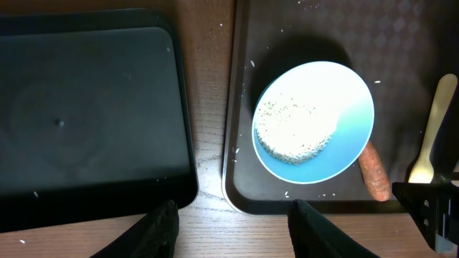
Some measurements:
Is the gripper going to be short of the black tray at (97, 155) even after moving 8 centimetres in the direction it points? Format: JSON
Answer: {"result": true}
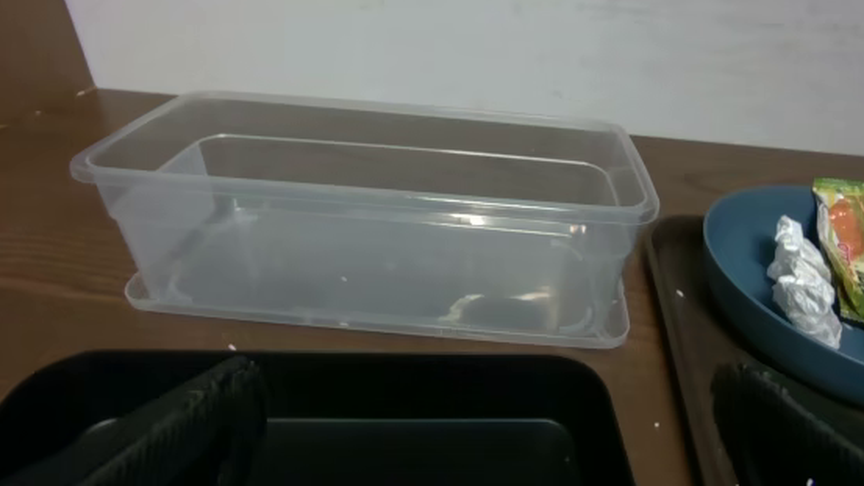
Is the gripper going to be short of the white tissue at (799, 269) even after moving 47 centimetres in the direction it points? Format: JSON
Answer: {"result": false}
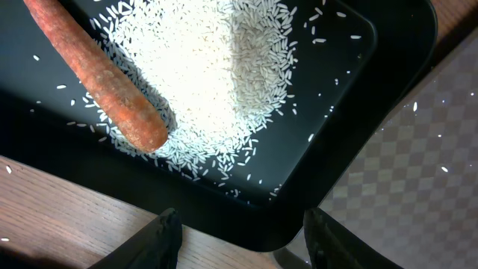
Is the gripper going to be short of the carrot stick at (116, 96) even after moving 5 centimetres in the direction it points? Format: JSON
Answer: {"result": true}
